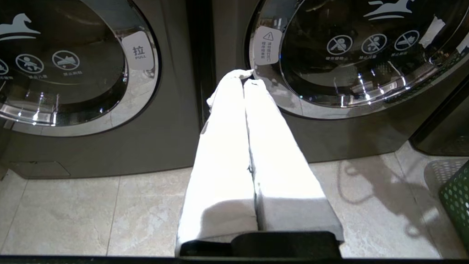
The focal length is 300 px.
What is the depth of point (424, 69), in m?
0.73
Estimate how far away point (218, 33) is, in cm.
62.1
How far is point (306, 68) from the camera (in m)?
0.69
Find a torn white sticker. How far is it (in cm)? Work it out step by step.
Pixel: (268, 35)
Endpoints: (253, 44), (279, 47)
Size in the image = sqrt((279 - 253)^2 + (47 - 44)^2) = 26 px
Real size ≈ 5.4 cm
Depth = focal length * real size / size in the image = 300 * 5.4 / 26 = 62.3 cm
